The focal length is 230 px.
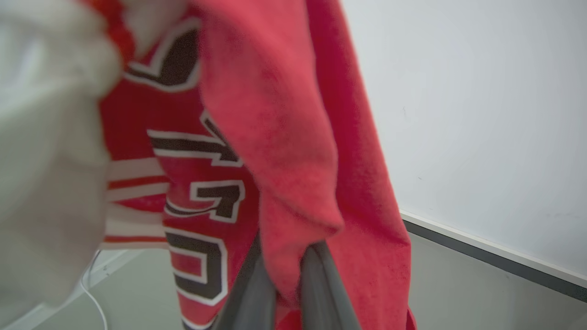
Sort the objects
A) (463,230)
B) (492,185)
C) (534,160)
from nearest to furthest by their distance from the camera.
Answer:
(534,160), (492,185), (463,230)

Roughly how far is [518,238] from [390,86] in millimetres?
497

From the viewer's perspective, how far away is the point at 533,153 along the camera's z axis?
43.9 centimetres

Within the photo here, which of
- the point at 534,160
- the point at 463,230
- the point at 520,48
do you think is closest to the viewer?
the point at 520,48

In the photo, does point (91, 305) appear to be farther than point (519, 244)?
No

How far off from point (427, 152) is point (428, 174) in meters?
0.067

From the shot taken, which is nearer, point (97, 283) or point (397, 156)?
point (97, 283)

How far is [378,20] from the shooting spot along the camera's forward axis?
50.5 centimetres

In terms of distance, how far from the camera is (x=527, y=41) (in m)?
0.368

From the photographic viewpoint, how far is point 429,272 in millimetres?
570

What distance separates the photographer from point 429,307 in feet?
1.641

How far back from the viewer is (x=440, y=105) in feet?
1.674

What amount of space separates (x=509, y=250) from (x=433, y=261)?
19.1 cm

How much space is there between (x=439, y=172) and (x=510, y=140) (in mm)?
162

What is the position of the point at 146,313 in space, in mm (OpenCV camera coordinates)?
(-293, 264, 441)

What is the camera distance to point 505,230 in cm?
54.4

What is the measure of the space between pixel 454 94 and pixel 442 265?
429 millimetres

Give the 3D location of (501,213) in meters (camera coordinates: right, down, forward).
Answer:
(0.519, 0.077, 0.534)

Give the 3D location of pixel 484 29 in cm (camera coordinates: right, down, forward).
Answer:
(36.5, -28.9, 39.9)

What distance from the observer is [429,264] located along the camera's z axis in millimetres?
589

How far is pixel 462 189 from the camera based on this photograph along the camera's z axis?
569 mm

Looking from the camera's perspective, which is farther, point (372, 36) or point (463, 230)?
point (463, 230)

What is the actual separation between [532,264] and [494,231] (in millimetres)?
120
